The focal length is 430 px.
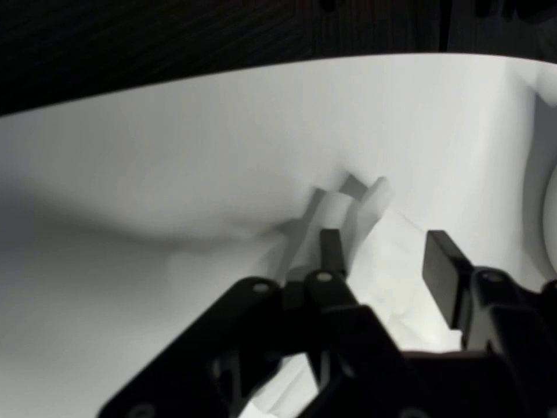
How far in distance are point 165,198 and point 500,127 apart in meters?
0.201

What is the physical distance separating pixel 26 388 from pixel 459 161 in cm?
21.6

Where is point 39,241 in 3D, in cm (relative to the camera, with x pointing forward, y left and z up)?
(13.4, 7.2, -1.0)

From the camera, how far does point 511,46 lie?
1.397m

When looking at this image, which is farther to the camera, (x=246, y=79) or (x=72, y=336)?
(x=246, y=79)

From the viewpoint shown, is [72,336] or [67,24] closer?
[72,336]

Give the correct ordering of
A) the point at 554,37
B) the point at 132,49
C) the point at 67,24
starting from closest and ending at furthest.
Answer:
the point at 67,24 < the point at 132,49 < the point at 554,37

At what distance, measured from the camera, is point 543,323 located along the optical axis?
0.094m

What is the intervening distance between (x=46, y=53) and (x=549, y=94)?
2.555 feet

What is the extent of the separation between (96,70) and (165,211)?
0.751 m

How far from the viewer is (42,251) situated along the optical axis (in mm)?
135

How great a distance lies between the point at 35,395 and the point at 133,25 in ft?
2.687

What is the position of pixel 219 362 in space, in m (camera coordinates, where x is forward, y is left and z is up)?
(0.092, 0.013, -0.033)

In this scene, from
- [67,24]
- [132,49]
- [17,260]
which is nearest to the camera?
[17,260]

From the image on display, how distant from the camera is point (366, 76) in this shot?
7.62 inches

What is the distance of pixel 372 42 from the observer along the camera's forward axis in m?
1.099

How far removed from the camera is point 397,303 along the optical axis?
207 millimetres

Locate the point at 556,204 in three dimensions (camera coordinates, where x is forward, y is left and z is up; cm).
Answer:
(25.2, -17.1, 0.3)

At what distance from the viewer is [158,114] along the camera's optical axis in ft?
0.489

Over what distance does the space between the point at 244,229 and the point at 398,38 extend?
1136mm

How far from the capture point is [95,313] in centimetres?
14.3

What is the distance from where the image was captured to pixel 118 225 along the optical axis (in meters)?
0.145

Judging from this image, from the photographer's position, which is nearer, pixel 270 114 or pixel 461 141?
pixel 270 114
